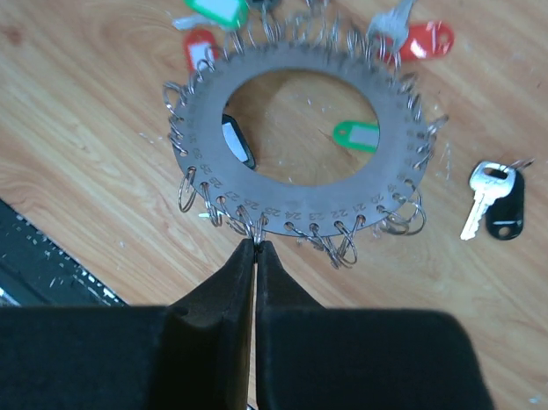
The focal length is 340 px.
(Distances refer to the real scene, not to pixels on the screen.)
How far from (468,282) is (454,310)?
0.022 m

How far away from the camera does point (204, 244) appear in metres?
0.258

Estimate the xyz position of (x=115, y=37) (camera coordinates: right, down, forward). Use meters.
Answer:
(-0.116, -0.123, 0.247)

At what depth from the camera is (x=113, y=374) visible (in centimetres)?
2.9

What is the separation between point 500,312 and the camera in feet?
0.770

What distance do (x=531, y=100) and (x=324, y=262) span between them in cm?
17.0

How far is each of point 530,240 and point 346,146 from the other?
0.138m

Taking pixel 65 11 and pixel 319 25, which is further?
pixel 65 11

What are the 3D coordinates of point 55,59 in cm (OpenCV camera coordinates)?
(-16.5, -11.1, 25.6)

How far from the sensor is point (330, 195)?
15.9 cm

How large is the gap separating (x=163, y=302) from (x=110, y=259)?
55 mm

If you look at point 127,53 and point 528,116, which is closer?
point 528,116

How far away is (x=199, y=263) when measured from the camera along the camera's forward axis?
10.26 inches

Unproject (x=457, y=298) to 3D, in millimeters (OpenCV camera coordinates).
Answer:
(128, 65, 237)

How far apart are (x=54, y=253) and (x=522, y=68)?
36.6 cm

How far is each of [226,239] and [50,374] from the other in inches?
8.92

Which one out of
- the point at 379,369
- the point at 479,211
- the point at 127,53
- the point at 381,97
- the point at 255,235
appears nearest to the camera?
the point at 379,369

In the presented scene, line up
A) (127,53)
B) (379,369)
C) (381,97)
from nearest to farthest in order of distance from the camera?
(379,369) → (381,97) → (127,53)

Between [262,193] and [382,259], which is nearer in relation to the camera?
[262,193]

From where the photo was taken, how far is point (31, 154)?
26.9 cm

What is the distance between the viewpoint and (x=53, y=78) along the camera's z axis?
0.846 feet

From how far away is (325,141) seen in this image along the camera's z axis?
0.775 ft

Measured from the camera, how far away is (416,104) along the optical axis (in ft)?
0.619
